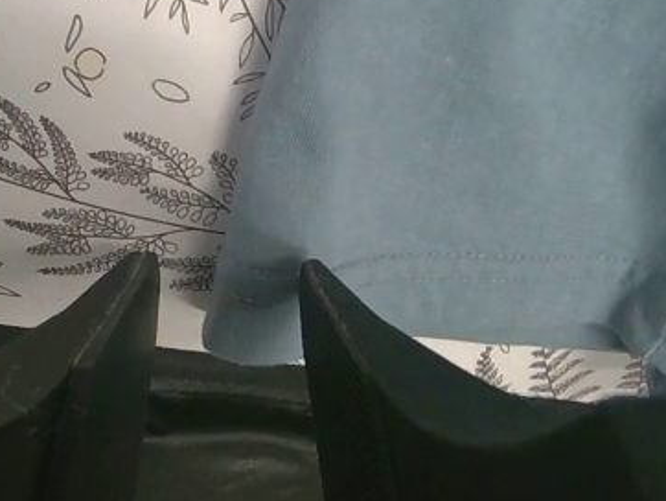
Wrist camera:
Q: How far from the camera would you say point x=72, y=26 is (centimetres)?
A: 12.2 cm.
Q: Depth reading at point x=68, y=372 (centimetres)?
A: 8.3 cm.
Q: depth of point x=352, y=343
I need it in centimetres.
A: 9.8 cm.
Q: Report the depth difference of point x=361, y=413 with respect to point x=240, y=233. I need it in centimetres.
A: -7.0 cm.
